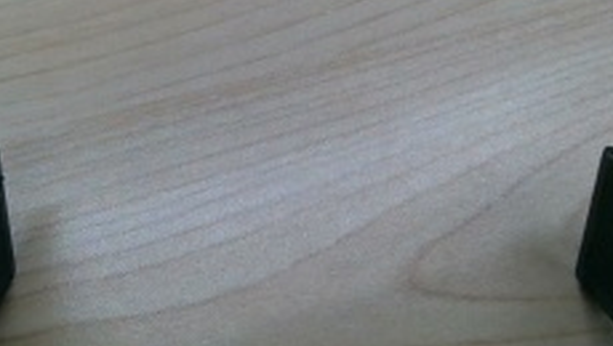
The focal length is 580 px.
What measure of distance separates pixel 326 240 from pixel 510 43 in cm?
5.6

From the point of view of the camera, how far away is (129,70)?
108mm

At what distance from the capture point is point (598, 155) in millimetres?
112

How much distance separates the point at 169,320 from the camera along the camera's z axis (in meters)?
0.092

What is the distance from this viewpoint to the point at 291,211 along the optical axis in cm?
10.1

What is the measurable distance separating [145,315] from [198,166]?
27 millimetres

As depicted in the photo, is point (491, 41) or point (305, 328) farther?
point (491, 41)

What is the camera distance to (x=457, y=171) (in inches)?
4.23

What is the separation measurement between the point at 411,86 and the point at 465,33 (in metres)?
0.017

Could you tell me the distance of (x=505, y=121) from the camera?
112 mm

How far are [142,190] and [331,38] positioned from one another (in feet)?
0.157

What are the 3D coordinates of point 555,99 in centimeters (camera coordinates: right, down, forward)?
(4.7, -1.4, 11.5)

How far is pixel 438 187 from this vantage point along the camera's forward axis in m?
0.106

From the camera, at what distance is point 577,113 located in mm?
115

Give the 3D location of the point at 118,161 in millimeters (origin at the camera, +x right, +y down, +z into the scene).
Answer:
(-34, -2, 101)

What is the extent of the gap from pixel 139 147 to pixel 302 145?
0.030 meters

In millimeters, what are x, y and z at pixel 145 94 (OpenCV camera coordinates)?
(-31, -15, 107)

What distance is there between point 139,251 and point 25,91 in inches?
1.55

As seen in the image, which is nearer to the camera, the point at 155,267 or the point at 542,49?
the point at 155,267

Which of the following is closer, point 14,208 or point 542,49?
point 14,208

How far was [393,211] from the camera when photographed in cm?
10.3
